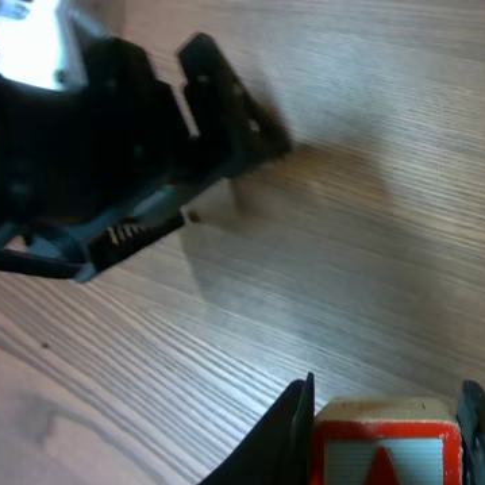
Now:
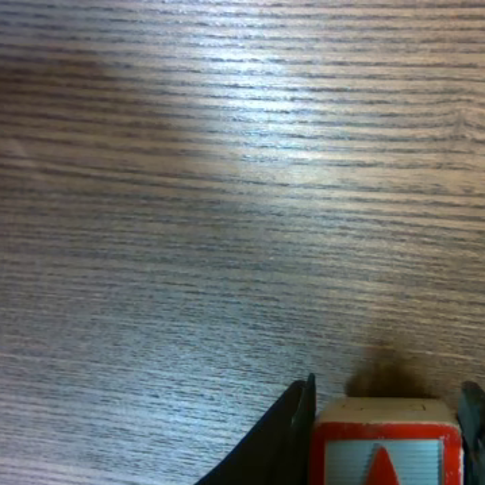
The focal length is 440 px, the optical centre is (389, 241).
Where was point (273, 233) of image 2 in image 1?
[420, 248]
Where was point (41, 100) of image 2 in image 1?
[332, 167]
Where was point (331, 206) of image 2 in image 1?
[449, 242]
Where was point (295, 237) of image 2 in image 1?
[430, 252]
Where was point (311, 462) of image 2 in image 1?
on the gripper
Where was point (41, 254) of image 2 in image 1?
[310, 233]
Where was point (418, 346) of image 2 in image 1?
[473, 314]
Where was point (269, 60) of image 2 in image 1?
[438, 174]
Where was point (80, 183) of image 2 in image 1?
[338, 206]
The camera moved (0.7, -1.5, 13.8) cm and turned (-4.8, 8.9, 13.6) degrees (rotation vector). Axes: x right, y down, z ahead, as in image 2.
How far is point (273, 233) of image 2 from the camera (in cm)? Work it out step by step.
Match in image 1: (420, 248)
Lens distortion: small
Without the rotation = (420, 248) rotated by (4.8, -8.9, -13.6) degrees = (349, 212)
Parallax in x = 349 - 273 = 76 px
Pixels from centre = 349 - 389 = -40 px
Depth = (focal length * move right - pixels from centre * move ahead) / parallax = (440 * 0.7 - (-40) * 13.8) / 76 = (308 - (-552)) / 76 = 860 / 76 = 11.3 cm
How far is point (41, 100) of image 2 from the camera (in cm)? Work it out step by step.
Match in image 1: (332, 167)
Lens distortion: too large to triangulate
Depth by eye: about 11.9 cm
